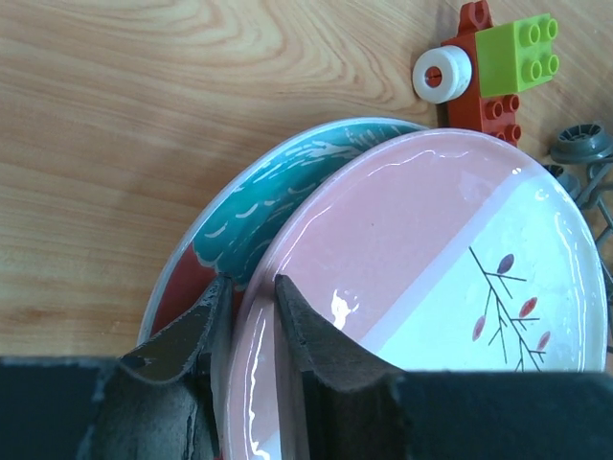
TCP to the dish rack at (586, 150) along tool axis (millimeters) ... 139
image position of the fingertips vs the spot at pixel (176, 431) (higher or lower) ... higher
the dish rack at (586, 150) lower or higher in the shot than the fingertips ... higher
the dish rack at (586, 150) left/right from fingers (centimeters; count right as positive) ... 22.5
